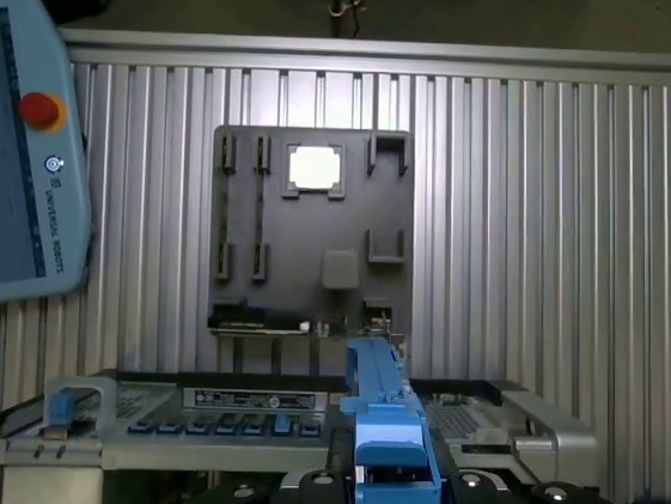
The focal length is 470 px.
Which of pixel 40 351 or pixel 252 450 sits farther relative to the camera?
pixel 40 351

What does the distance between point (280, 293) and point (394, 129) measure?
20.9 centimetres

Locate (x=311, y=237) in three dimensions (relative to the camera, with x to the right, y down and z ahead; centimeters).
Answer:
(-2.4, -1.4, 48.1)

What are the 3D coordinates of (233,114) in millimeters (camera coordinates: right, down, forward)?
(-106, -144, 496)

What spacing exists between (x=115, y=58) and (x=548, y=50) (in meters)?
0.463

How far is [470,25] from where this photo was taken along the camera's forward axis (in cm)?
136.4

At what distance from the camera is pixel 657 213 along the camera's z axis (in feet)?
1.638

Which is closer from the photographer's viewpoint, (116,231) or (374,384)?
(374,384)

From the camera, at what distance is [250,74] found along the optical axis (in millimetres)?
501

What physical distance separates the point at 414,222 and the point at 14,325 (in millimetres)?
426

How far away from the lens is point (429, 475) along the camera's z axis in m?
0.104

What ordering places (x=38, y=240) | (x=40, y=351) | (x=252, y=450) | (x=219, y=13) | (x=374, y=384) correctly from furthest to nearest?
1. (x=219, y=13)
2. (x=40, y=351)
3. (x=38, y=240)
4. (x=252, y=450)
5. (x=374, y=384)

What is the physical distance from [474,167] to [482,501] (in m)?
0.446

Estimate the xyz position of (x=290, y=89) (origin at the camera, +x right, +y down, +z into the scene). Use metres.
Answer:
(-0.048, -0.171, 0.500)

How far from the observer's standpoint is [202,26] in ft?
4.442

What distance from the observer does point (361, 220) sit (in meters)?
0.483

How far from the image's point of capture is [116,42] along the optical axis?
1.636ft

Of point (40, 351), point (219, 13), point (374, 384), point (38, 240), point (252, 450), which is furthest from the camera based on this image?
point (219, 13)

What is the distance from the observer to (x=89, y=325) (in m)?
0.479

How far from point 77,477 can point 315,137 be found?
13.98 inches

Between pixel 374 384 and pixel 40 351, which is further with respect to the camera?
pixel 40 351

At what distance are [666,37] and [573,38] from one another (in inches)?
11.35

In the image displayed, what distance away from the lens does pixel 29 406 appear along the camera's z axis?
33.9 centimetres
